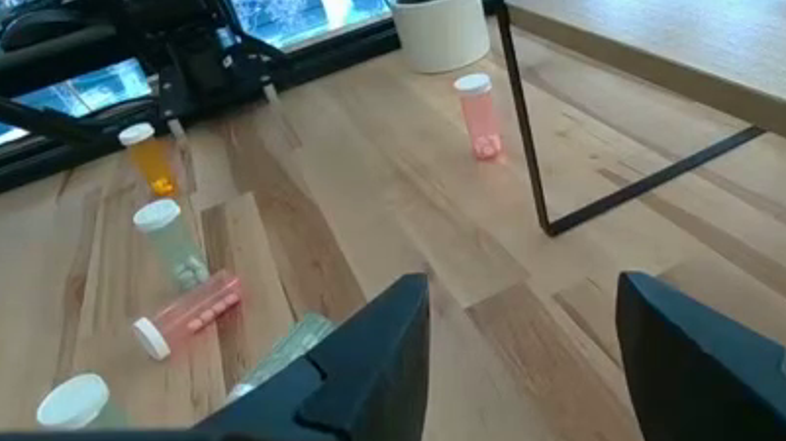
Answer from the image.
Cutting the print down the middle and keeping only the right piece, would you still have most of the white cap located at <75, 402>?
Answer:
no
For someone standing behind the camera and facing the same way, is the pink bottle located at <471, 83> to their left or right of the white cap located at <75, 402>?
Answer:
right
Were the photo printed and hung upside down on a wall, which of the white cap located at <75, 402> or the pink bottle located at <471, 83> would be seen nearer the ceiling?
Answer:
the white cap
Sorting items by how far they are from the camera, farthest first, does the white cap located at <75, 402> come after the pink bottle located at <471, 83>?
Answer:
yes
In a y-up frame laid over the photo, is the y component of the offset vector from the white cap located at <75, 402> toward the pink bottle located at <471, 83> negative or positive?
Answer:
positive
